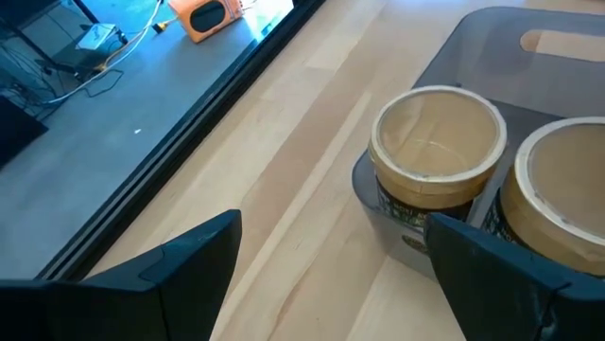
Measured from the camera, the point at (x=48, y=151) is 179 cm away.
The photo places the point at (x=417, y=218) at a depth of 15 cm.
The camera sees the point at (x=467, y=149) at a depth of 14 cm.
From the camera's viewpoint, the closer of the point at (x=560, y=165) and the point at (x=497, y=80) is the point at (x=560, y=165).
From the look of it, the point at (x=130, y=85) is 197 cm from the camera.
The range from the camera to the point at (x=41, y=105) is 202 cm.
